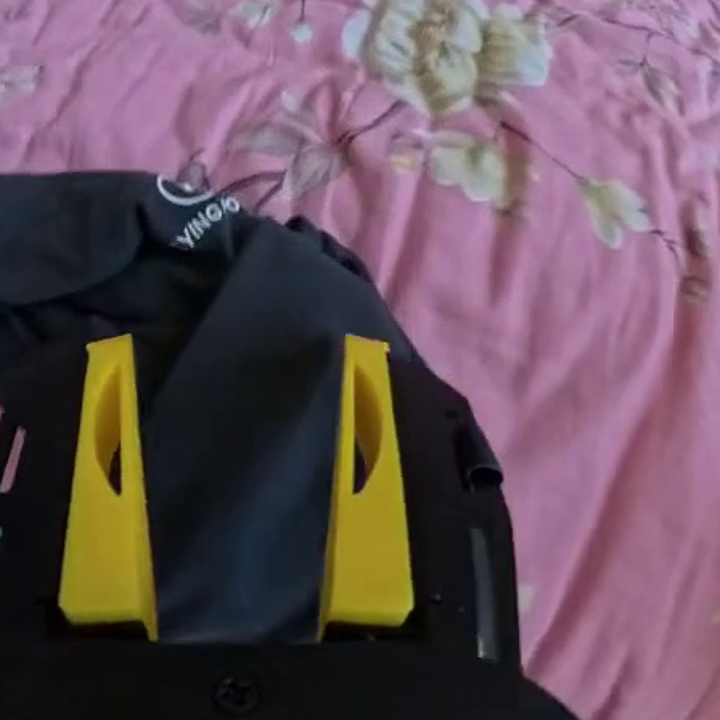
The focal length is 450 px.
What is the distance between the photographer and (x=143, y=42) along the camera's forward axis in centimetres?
25.9

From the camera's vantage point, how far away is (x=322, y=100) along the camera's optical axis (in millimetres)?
252

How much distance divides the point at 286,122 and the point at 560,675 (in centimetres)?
33.0

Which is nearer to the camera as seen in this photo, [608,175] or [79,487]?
[79,487]

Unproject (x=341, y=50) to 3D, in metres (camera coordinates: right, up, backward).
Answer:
(-0.002, 0.215, -0.274)

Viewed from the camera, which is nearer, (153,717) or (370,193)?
(153,717)

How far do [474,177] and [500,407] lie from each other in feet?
0.406

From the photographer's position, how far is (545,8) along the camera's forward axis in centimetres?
29.7

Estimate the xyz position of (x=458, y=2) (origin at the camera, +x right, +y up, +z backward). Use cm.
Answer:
(9.6, 27.5, -29.2)

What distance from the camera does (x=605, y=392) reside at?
212 millimetres

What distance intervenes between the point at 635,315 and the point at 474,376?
0.099 meters

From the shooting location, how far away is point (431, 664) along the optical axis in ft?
0.172

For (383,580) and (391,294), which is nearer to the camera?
(383,580)

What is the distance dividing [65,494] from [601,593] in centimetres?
23.0

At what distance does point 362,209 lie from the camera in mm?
230

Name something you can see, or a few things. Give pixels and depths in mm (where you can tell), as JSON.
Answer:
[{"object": "shirt", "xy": [110, 261]}, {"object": "bed", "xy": [592, 82], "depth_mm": 276}]

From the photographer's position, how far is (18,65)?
24.0cm

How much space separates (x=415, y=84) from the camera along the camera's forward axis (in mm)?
264
